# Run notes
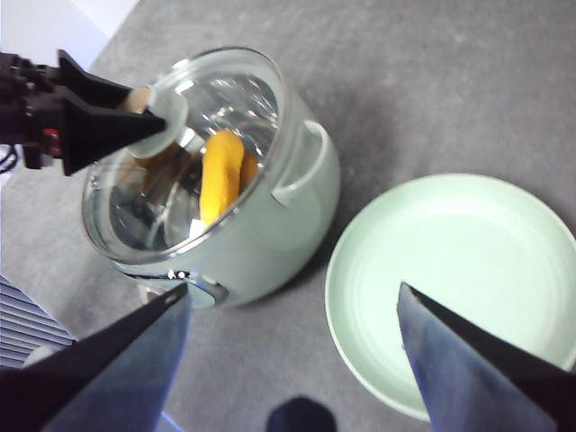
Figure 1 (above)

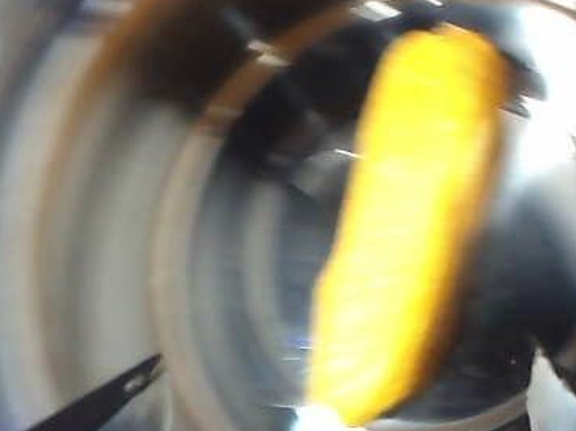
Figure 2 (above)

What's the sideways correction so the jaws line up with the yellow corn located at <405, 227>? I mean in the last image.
1.6 cm right or so.

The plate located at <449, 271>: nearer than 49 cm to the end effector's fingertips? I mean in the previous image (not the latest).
yes

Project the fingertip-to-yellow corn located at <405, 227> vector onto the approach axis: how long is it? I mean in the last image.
About 7.9 cm, forward only.

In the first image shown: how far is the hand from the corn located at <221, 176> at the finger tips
Something like 29.5 cm.

